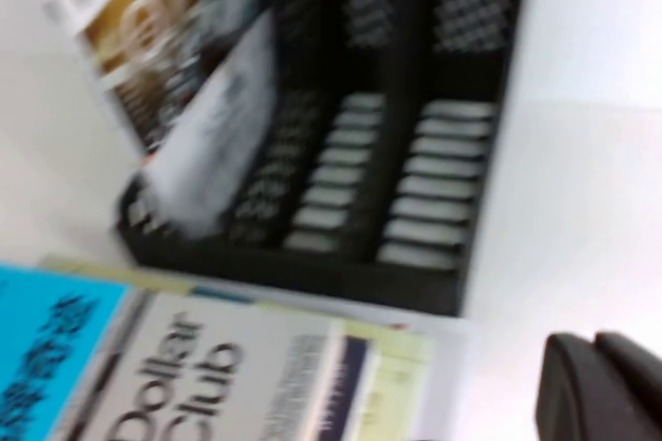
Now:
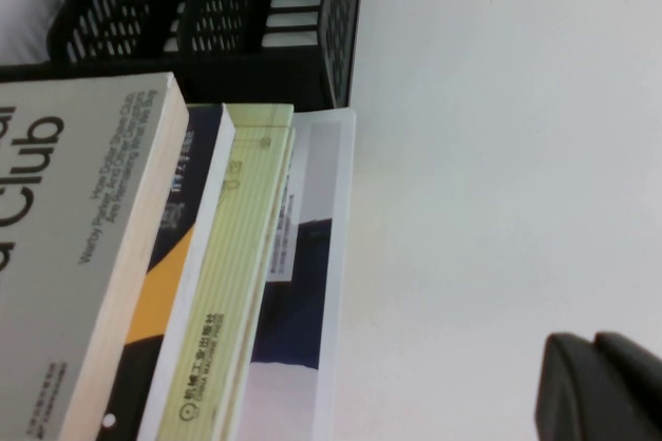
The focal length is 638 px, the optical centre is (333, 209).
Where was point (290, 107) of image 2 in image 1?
[432, 342]
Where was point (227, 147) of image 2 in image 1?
[371, 379]
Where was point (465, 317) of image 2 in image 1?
out of view
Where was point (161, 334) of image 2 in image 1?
out of view
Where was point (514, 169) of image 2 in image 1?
hidden
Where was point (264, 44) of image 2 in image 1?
[397, 212]
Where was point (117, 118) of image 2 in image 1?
[287, 360]
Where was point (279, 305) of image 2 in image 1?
out of view
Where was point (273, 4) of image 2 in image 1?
[410, 170]
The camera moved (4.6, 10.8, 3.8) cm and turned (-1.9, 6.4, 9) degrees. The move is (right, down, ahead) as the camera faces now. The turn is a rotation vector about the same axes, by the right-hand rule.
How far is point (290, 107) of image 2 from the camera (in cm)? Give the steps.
Match in image 1: (432, 342)
Lens distortion: small
With the camera's turn undone = (432, 342) rotated by (1.9, -6.4, -9) degrees = (377, 307)
Disparity in y = 307 - 107 = 200 px
Pixels from centre = 307 - 209 = 98 px
Depth = (focal length * move down - pixels from centre * move ahead) / disparity = (638 * 10.8 - 98 * 3.8) / 200 = (6890.4 - 372.4) / 200 = 6518 / 200 = 32.6 cm
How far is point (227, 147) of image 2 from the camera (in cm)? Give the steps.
Match in image 1: (371, 379)
Lens distortion: small
With the camera's turn undone = (371, 379) rotated by (1.9, -6.4, -9) degrees = (324, 354)
Disparity in y = 354 - 147 = 207 px
Pixels from centre = 354 - 209 = 145 px
Depth = (focal length * move down - pixels from centre * move ahead) / disparity = (638 * 10.8 - 145 * 3.8) / 207 = (6890.4 - 551) / 207 = 6339.4 / 207 = 30.6 cm
